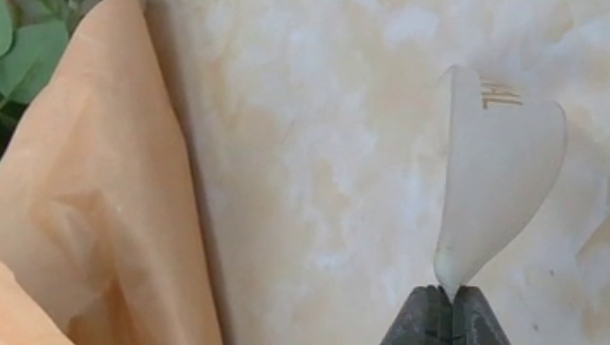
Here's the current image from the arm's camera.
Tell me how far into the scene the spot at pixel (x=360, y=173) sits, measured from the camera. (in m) 0.286
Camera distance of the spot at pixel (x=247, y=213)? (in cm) 33.4
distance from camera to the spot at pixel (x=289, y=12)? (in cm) 32.6
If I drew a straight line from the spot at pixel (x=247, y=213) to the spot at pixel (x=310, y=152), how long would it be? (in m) 0.045
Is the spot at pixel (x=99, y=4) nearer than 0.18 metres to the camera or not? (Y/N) N.
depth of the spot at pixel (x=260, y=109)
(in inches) 13.1
